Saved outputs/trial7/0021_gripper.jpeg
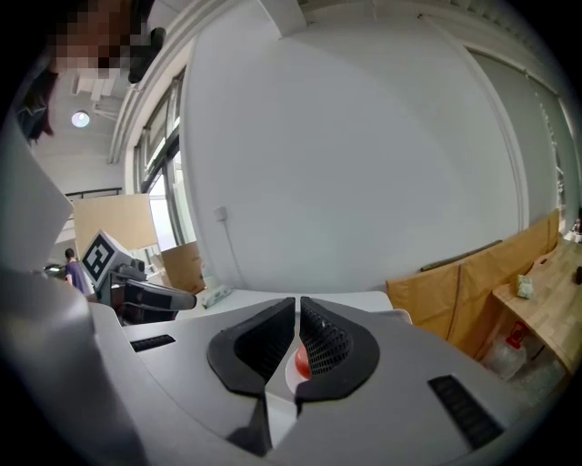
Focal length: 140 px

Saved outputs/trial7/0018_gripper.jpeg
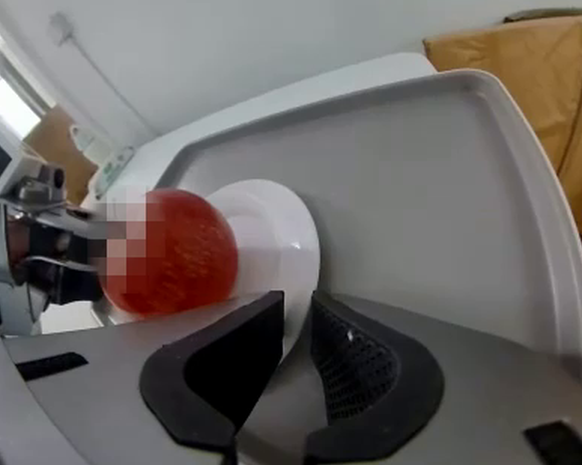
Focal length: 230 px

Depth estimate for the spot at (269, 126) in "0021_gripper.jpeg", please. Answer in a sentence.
The spot at (269, 126) in "0021_gripper.jpeg" is at a depth of 63.5 cm.
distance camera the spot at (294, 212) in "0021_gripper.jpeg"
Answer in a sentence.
The camera is separated from the spot at (294, 212) in "0021_gripper.jpeg" by 69.1 cm.
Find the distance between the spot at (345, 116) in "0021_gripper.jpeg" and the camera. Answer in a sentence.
Seen from the camera, the spot at (345, 116) in "0021_gripper.jpeg" lies at a depth of 51.2 cm.
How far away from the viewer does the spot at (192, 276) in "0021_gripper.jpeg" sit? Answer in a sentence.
The spot at (192, 276) in "0021_gripper.jpeg" is at a depth of 99.6 cm.
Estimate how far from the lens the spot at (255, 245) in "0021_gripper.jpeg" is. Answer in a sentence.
The camera's distance to the spot at (255, 245) in "0021_gripper.jpeg" comes out to 81.3 cm.
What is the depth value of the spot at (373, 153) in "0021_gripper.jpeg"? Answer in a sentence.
The scene depth at the spot at (373, 153) in "0021_gripper.jpeg" is 51.5 cm.
